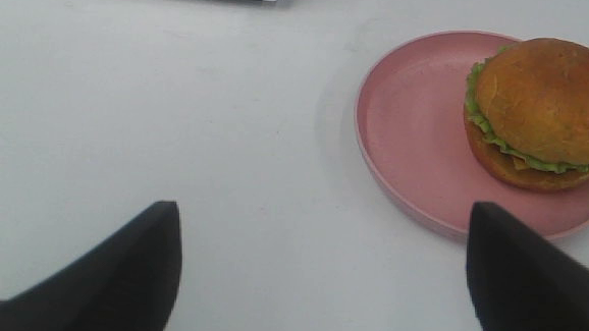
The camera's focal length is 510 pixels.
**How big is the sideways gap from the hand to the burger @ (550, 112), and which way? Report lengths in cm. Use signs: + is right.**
15.1

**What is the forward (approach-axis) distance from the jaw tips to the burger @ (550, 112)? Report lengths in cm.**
20.7

